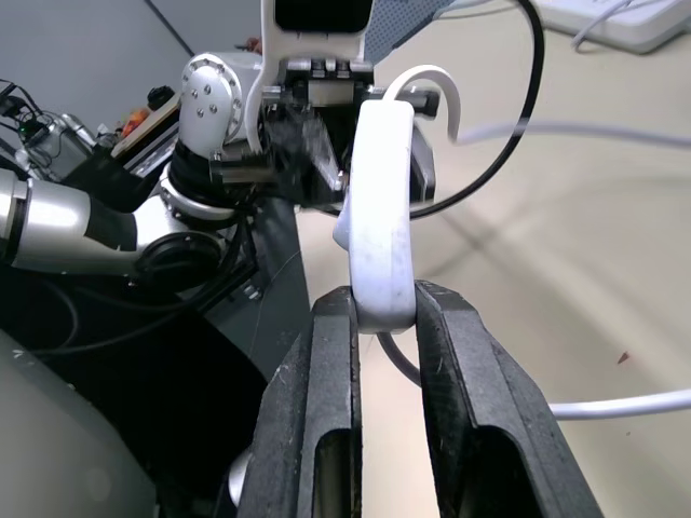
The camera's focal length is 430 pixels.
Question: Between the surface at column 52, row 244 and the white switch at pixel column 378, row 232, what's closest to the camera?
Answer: white switch at pixel column 378, row 232

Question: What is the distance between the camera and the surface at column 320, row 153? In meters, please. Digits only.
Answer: 0.178

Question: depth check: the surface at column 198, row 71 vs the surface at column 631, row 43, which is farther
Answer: surface at column 631, row 43

